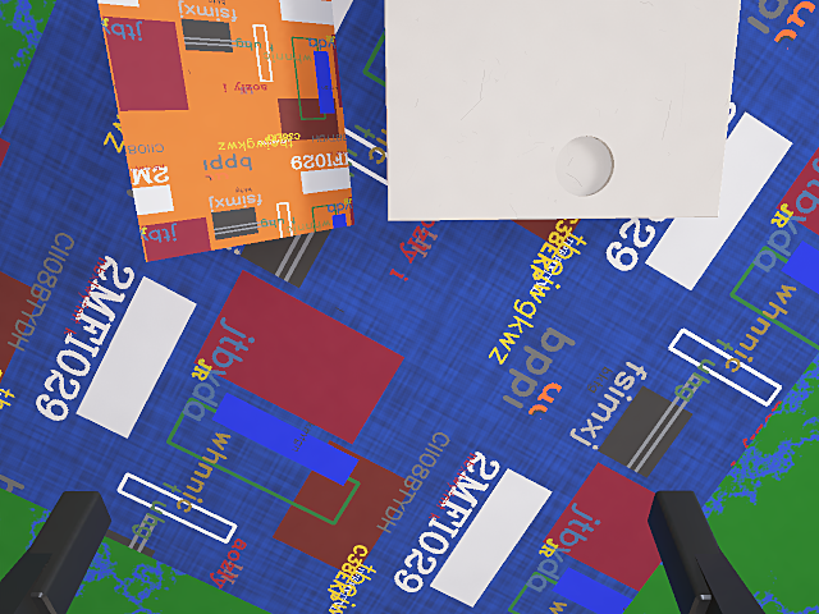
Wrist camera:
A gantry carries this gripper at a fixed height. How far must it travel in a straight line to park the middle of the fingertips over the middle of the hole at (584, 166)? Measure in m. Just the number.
0.10

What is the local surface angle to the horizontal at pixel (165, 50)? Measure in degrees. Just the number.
43

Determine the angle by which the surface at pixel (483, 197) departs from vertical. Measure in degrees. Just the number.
90

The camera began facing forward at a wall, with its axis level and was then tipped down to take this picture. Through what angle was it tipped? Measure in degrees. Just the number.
76

